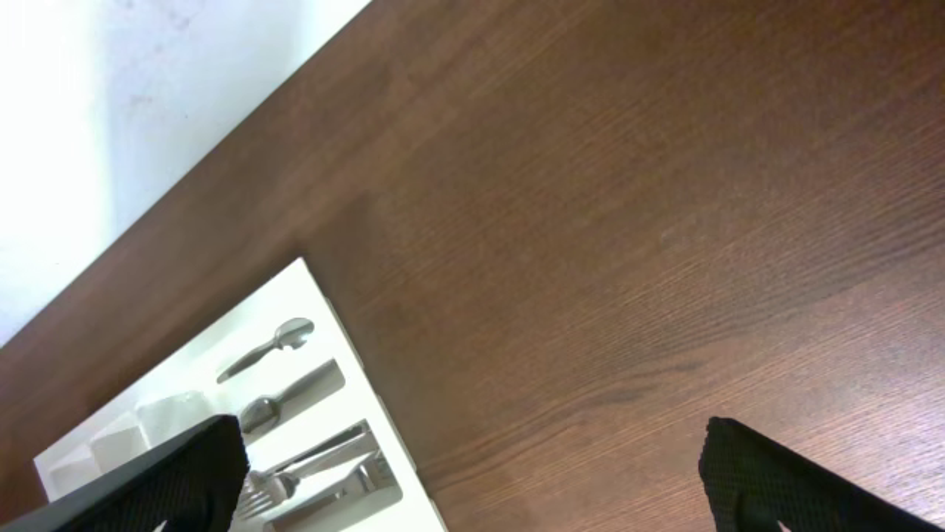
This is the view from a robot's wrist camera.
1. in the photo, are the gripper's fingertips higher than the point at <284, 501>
yes
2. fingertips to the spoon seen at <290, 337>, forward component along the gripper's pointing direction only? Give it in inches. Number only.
12.6
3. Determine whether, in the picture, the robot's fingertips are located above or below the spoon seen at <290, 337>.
below
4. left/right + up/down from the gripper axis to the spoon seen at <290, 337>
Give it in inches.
6.9 left / 7.4 down
